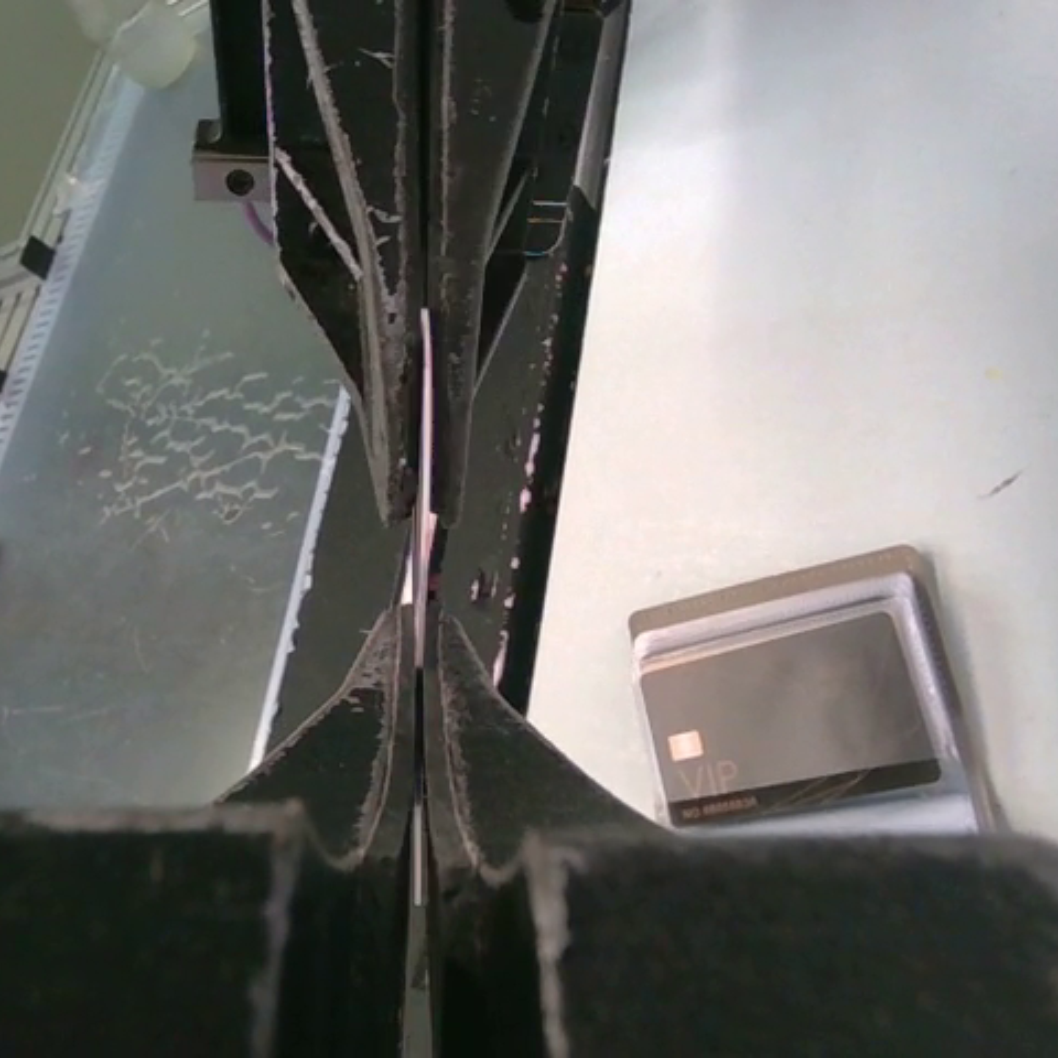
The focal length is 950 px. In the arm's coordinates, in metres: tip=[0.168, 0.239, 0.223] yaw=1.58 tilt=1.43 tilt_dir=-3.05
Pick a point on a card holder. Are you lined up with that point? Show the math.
Card holder: pixel (776, 598)
Going straight down, the gripper lands at: (773, 855)
Gap right in the image ~ 0.019 m
Gap up in the image ~ 0.084 m
Image right, in the arm's axes = (cos(yaw), sin(yaw)) = (cos(1.58), sin(1.58)) = (-0.009, 1.000)
Image up, in the arm's axes = (-sin(yaw), cos(yaw)) = (-1.000, -0.009)
Move = gap right * image right + gap up * image up = 0.019 * (-0.009, 1.000) + 0.084 * (-1.000, -0.009) = (-0.084, 0.018) m
New position = tip + move = (0.168, 0.239) + (-0.084, 0.018) = (0.084, 0.257) m
Length of the move = sqrt((-0.084)**2 + 0.018**2) = 0.086 m
Lined up (within 0.02 m)? 0.086 >= 0.02, so no
